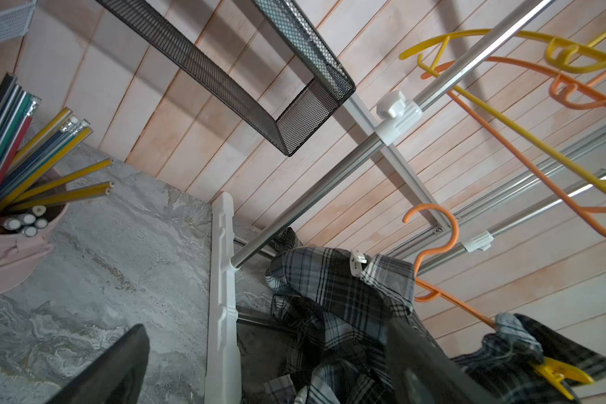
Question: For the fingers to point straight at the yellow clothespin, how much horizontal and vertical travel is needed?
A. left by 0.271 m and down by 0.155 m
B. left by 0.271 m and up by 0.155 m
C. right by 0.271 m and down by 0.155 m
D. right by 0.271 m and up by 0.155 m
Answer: C.

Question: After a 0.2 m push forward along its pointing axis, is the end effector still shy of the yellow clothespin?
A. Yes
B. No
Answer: B.

